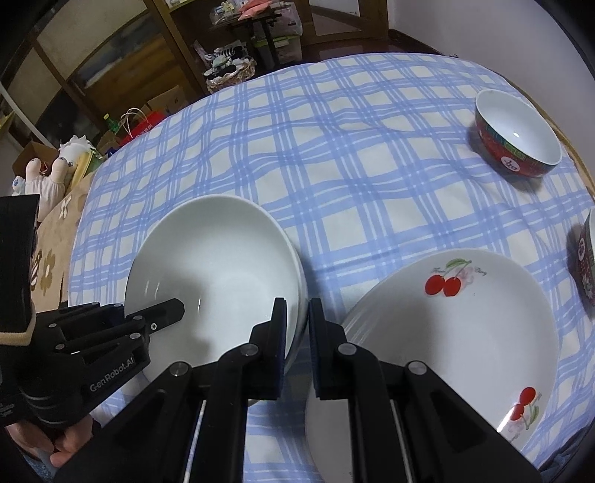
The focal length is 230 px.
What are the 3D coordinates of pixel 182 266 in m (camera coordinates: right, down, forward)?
(-0.092, 0.016, 0.168)

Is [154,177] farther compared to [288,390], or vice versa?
[154,177]

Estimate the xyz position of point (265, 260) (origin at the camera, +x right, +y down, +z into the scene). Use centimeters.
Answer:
(-2.2, 1.0, 15.9)

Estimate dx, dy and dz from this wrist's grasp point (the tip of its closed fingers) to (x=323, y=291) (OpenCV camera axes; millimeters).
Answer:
(18, -5, 31)

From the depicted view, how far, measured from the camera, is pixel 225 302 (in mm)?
172

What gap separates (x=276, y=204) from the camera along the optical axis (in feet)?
0.633

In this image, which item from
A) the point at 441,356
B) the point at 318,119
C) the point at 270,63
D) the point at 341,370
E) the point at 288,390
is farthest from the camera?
the point at 270,63

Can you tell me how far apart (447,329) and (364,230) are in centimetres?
9.5

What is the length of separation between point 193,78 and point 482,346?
56.59 inches

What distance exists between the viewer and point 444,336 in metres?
0.122

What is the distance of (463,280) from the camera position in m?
0.121

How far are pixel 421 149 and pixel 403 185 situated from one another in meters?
0.045

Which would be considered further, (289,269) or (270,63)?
(270,63)

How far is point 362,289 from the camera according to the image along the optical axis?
6.08 inches

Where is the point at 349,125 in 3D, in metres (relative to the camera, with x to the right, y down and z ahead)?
(0.056, -0.129, 0.216)

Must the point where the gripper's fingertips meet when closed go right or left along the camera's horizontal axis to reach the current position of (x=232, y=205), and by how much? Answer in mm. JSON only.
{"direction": "left", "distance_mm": 42}

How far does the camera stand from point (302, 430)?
0.410 feet

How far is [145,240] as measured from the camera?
144mm

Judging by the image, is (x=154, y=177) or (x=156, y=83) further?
(x=156, y=83)

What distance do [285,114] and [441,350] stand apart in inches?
11.24

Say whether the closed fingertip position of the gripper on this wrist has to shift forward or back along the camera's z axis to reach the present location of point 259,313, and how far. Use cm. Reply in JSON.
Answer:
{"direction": "forward", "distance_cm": 3.4}

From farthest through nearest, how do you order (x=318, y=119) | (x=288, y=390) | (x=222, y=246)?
(x=318, y=119)
(x=222, y=246)
(x=288, y=390)

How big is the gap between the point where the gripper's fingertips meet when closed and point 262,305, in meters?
0.044

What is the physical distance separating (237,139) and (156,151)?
6.89 inches

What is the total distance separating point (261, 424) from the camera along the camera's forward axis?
132mm

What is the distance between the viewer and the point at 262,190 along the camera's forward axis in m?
0.201

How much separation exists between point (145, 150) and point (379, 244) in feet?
1.279
